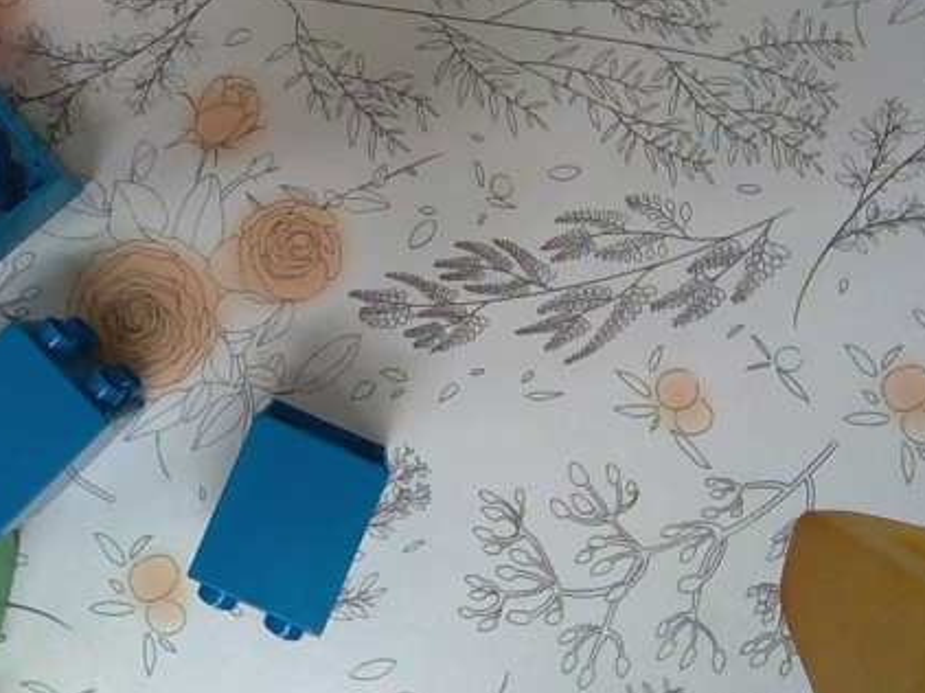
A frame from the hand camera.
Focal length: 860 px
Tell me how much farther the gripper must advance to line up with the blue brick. About 7.1 centimeters.
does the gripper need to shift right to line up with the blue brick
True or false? False.
